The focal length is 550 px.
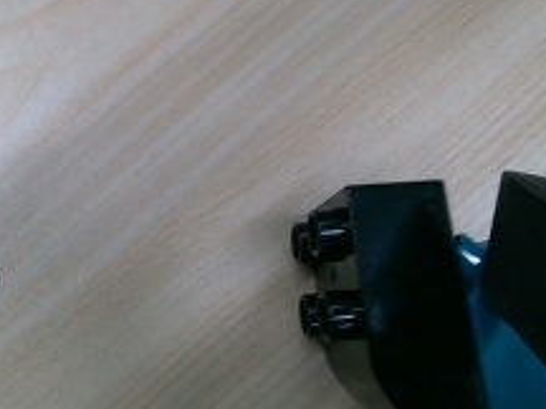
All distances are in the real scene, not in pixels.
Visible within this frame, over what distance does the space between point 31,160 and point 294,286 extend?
0.071m

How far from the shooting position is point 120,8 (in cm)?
14.0

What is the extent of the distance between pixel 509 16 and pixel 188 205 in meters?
0.103

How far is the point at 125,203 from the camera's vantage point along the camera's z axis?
130 millimetres

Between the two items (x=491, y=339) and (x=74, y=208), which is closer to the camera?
(x=491, y=339)

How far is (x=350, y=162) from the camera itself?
0.142 metres

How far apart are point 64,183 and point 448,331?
0.089 metres

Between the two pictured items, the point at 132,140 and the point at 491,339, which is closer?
the point at 491,339

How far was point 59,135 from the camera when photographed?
0.131 meters

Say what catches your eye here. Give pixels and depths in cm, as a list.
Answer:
- small black studded brick (393, 301): 10.4 cm

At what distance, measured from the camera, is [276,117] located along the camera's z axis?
14.1 centimetres

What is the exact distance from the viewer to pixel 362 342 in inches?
4.13

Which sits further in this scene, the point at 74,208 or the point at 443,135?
the point at 443,135

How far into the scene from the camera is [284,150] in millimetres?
140

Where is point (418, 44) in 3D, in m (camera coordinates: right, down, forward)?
(0.038, -0.043, 0.152)

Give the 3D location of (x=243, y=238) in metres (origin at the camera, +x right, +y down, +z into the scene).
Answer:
(-0.007, 0.008, 0.134)

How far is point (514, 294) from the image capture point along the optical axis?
0.094 meters

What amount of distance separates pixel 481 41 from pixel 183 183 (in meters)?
0.090
